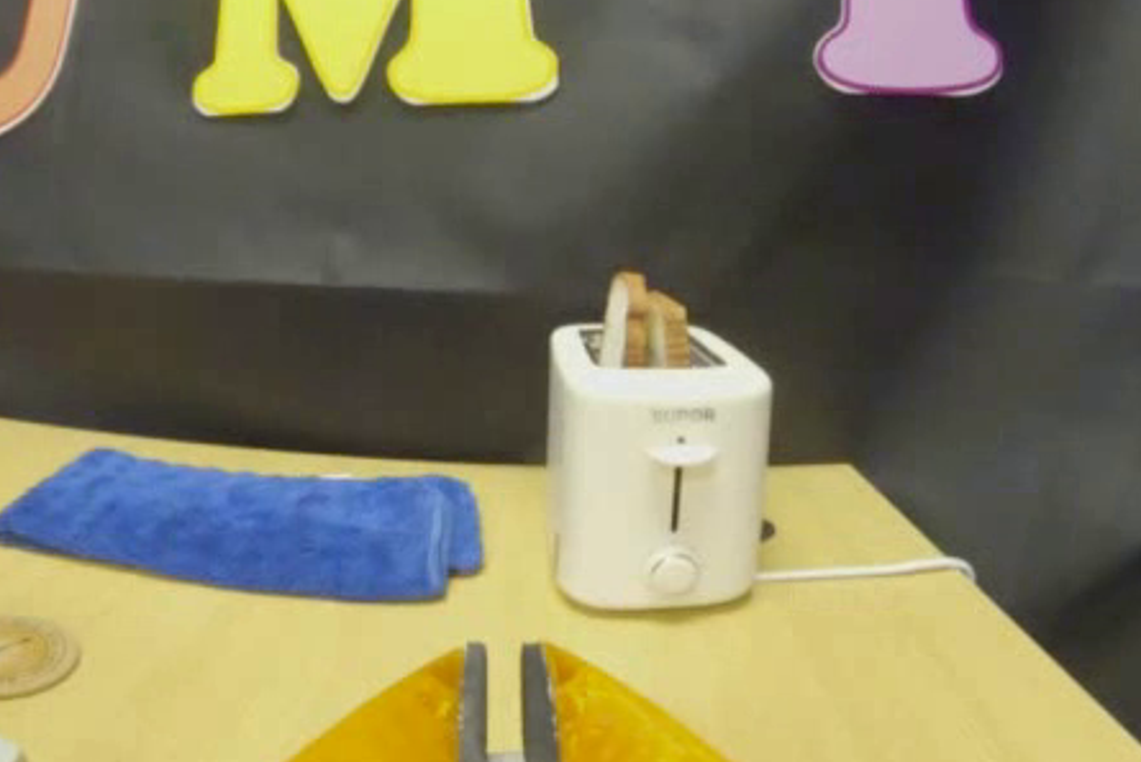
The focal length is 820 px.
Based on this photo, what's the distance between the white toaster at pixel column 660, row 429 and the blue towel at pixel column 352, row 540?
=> I get 23.9 cm.
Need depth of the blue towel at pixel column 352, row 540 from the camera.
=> About 53.1 cm.
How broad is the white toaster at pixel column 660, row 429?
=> My estimate is 12.4 cm.
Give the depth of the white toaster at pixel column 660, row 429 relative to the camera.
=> Around 43.4 cm.
